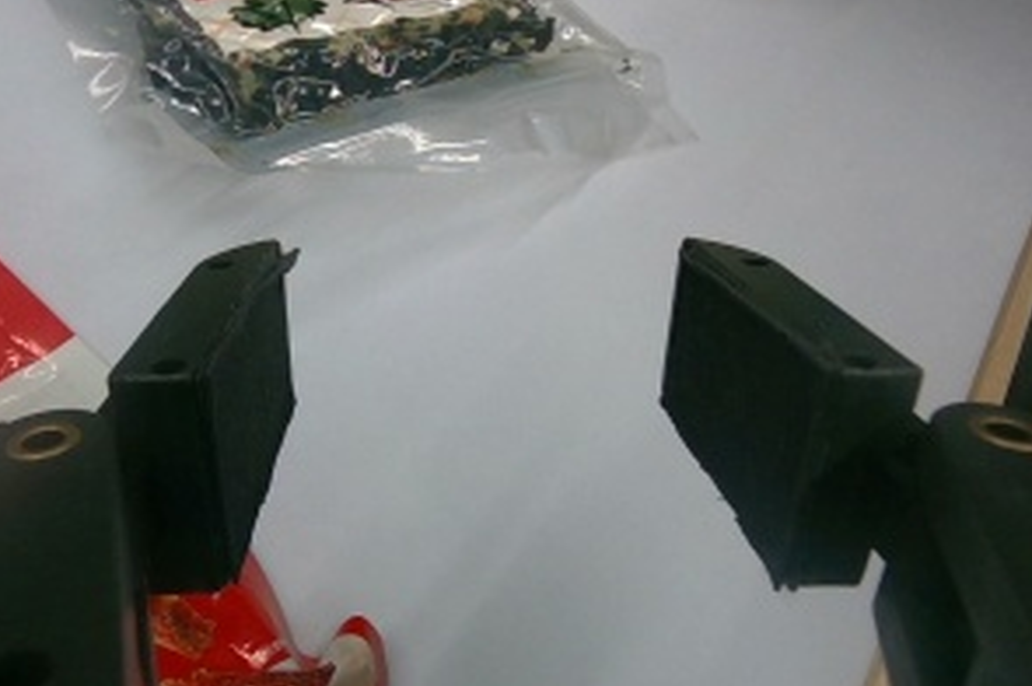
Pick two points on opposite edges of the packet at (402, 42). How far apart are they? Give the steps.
Actual size: about 18.5 cm
Edges: (71, 42), (613, 42)
Apparent size = 613 - 71 = 542 px
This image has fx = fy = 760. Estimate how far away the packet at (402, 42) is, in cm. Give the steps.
Distance = focal length * actual size / apparent size = 760 * 18.5 / 542 = 25.9 cm
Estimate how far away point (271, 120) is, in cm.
22.6
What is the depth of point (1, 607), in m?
0.055
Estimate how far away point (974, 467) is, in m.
0.067
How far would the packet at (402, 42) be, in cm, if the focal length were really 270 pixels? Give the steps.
Distance = focal length * actual size / apparent size = 270 * 18.5 / 542 = 9.2 cm
